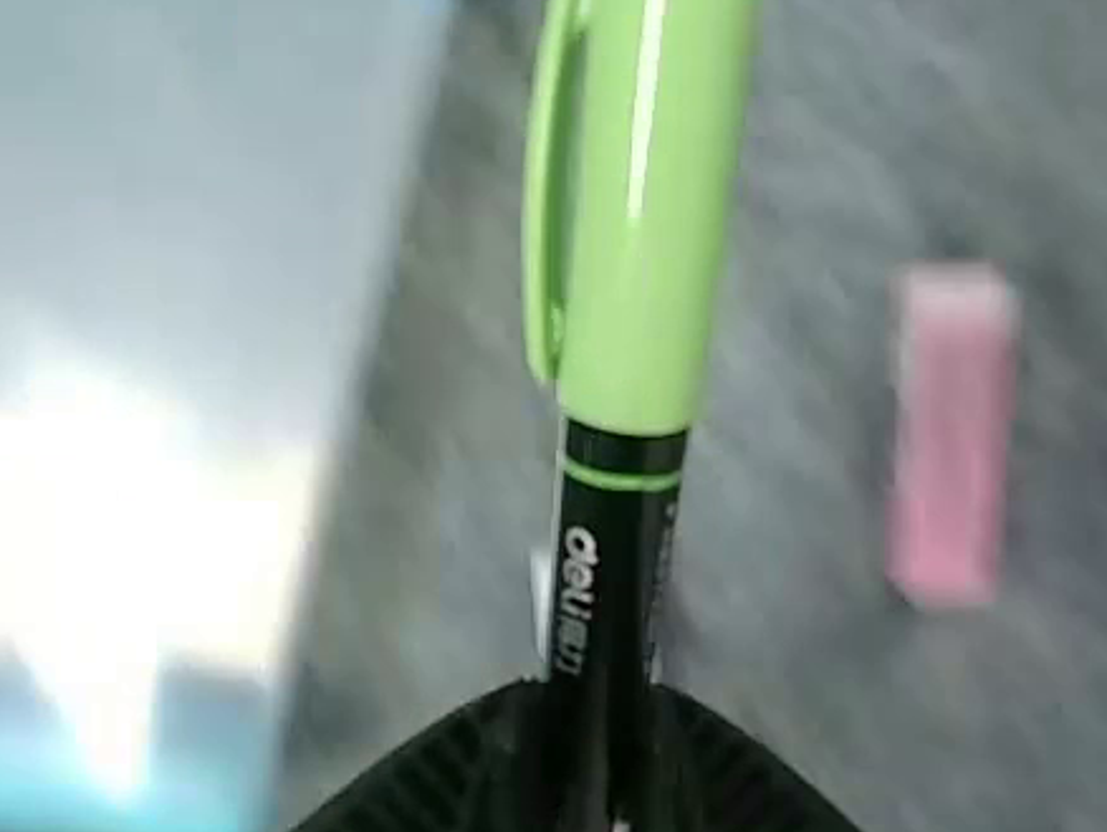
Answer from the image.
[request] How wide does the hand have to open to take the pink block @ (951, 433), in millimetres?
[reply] Best guess: 22 millimetres.
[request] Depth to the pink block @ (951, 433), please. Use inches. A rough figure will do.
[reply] Around 8 inches.
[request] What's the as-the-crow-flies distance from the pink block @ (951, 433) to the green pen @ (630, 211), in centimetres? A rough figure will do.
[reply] Approximately 13 centimetres.
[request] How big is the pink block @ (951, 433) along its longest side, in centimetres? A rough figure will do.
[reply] I'd put the pink block @ (951, 433) at 7 centimetres.
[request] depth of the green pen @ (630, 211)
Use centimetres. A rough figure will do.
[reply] The green pen @ (630, 211) sits about 10 centimetres away.
